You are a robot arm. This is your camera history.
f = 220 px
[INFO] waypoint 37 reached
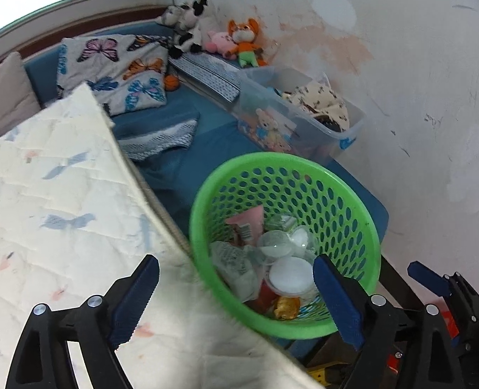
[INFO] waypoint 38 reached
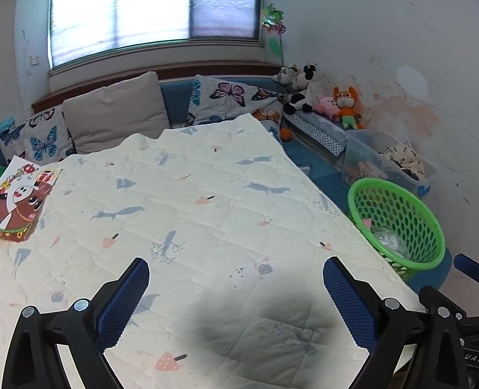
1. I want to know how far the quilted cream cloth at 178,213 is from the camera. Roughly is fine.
The estimated depth of the quilted cream cloth at 178,213 from the camera is 36 centimeters.
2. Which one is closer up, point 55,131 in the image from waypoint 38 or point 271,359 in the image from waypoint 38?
Comparing point 55,131 in the image from waypoint 38 with point 271,359 in the image from waypoint 38, the nearer to the camera is point 271,359 in the image from waypoint 38.
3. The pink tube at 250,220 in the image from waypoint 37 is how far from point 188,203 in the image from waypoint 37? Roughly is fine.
The Euclidean distance from point 188,203 in the image from waypoint 37 to the pink tube at 250,220 in the image from waypoint 37 measures 28 centimeters.
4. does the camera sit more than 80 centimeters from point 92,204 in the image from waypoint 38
no
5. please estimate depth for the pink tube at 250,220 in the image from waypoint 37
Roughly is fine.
The camera is separated from the pink tube at 250,220 in the image from waypoint 37 by 39 centimeters.
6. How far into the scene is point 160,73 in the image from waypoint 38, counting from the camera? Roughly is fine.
Point 160,73 in the image from waypoint 38 has a depth from the camera of 127 centimeters.
